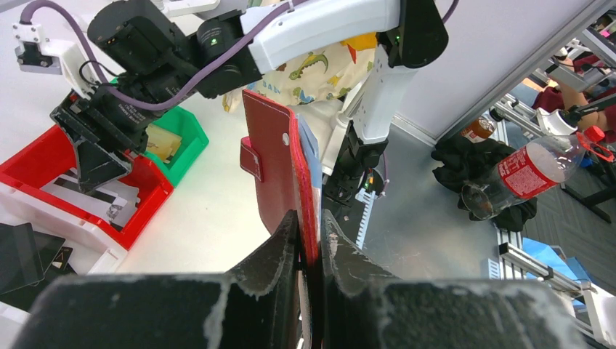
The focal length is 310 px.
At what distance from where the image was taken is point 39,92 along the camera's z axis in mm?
540

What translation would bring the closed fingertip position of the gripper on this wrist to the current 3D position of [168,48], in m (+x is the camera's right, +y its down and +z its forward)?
(-0.151, -0.153, 0.181)

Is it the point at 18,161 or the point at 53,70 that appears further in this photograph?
the point at 18,161

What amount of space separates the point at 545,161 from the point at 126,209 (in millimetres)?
810

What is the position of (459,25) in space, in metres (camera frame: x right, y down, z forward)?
(0.338, -0.347, 0.720)

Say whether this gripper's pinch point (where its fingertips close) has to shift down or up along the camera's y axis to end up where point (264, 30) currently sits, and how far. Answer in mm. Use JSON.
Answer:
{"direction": "up", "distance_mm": 182}

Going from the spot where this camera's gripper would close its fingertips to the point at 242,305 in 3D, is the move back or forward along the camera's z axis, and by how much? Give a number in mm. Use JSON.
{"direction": "back", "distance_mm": 117}

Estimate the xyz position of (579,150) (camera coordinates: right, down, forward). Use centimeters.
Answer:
(53.5, -5.1, 62.4)

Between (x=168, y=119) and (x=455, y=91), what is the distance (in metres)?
0.709

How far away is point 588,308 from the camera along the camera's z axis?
78.9cm

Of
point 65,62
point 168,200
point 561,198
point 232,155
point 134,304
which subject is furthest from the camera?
point 561,198

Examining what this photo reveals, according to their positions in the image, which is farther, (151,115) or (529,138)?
(529,138)

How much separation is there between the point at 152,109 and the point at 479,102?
79.3 cm

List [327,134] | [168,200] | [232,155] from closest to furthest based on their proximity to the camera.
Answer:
[168,200] < [232,155] < [327,134]

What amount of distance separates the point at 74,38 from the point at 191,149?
35.2 centimetres

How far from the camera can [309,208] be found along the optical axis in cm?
11.2

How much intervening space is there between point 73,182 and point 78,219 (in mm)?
110

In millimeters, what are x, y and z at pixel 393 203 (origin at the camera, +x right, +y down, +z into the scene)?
(191, 66, 747)

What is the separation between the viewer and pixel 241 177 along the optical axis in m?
0.612

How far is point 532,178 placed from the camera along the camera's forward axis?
667mm

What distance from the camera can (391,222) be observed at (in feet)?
2.333

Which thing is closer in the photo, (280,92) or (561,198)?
(280,92)

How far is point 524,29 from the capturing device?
0.686 metres

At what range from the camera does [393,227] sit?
70.5 cm

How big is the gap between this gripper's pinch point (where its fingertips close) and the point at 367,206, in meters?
0.574

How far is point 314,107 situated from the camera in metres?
0.810

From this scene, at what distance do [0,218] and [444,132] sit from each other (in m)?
0.979
